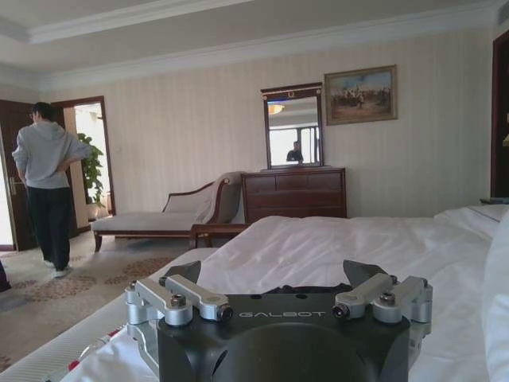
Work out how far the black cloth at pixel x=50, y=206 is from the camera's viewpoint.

119.4 in.

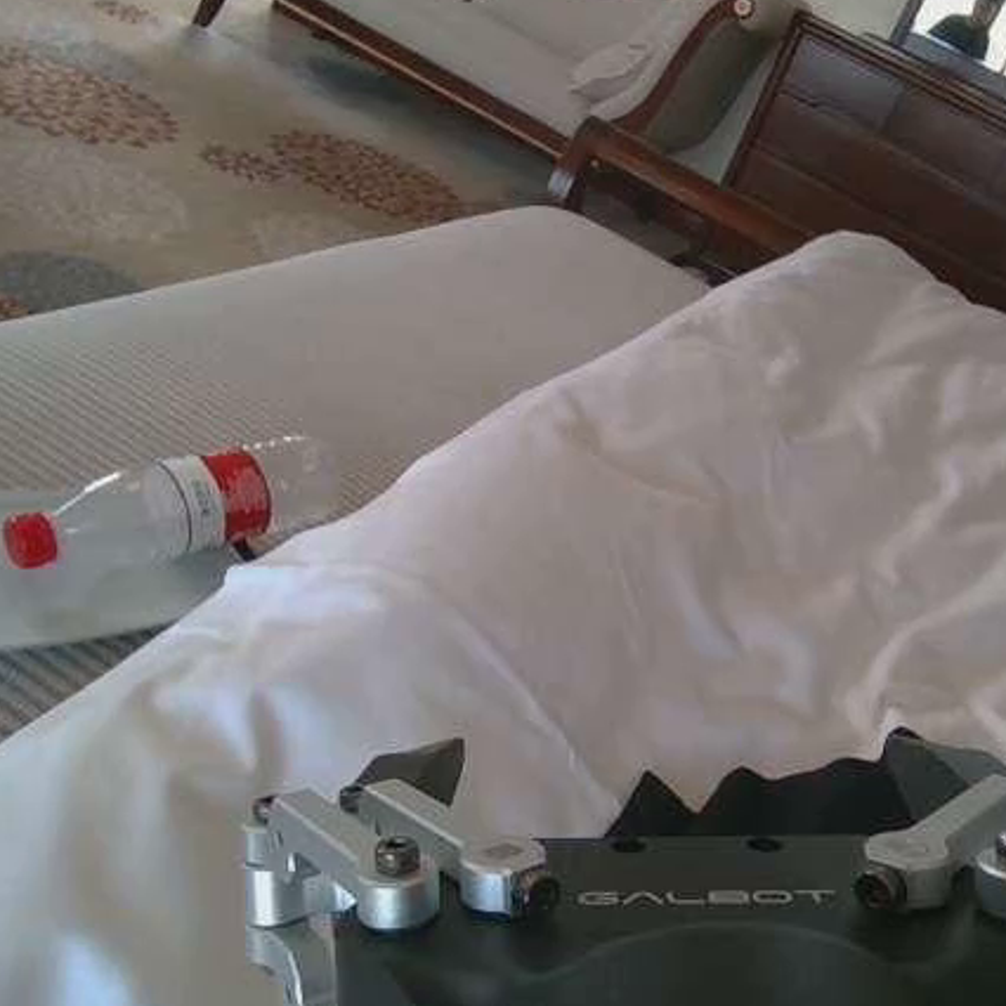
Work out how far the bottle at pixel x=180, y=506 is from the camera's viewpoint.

23.0 in.

